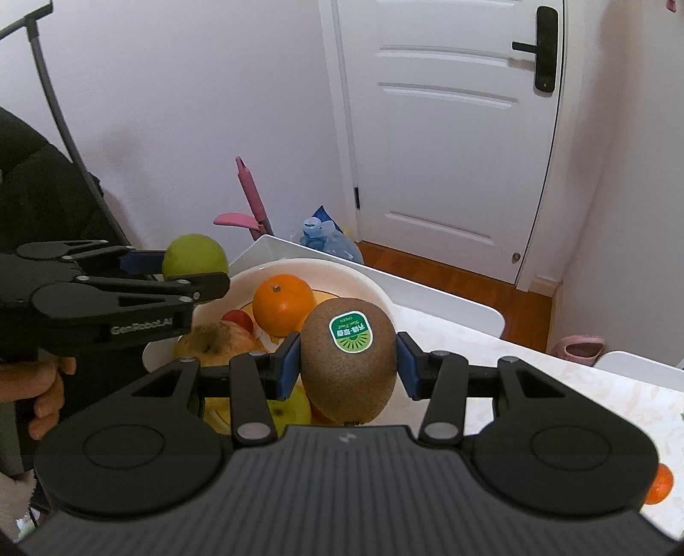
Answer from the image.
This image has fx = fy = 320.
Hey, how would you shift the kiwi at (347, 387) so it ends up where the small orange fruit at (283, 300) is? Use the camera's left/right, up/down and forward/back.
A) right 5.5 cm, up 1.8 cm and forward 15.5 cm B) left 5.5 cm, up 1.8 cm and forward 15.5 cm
B)
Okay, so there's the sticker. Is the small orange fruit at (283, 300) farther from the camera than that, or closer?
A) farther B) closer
A)
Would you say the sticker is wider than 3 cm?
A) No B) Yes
A)
